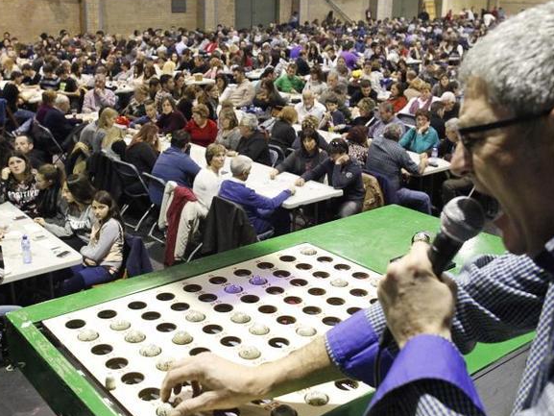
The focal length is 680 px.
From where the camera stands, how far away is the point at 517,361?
81.8 inches

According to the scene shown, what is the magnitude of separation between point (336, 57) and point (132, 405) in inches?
594

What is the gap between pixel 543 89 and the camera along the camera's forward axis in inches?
36.5

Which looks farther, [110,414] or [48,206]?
[48,206]

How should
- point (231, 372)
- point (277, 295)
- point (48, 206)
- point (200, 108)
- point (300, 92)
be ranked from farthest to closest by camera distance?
point (300, 92)
point (200, 108)
point (48, 206)
point (277, 295)
point (231, 372)

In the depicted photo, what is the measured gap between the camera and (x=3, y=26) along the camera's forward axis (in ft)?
67.5

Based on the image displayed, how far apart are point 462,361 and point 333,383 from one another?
80 centimetres

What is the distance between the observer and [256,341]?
6.47 feet

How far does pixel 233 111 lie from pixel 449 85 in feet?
12.4

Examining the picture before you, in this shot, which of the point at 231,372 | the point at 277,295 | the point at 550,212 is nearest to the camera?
the point at 550,212

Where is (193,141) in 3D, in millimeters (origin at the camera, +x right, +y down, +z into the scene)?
(-1010, -800, 8149)

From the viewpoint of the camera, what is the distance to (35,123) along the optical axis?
8171 millimetres

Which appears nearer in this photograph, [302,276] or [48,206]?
[302,276]

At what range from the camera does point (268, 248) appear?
105 inches

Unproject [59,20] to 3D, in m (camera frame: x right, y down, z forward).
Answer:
(-7.03, -6.04, 21.57)

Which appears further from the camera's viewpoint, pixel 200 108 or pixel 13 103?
pixel 13 103

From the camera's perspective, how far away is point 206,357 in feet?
5.25

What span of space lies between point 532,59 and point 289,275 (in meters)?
1.59

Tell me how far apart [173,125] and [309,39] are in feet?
40.4

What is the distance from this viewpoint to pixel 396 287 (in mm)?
1095

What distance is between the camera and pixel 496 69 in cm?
98

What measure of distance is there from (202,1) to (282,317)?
23345mm

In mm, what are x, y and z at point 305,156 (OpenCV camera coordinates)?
(278, -504, 6624)
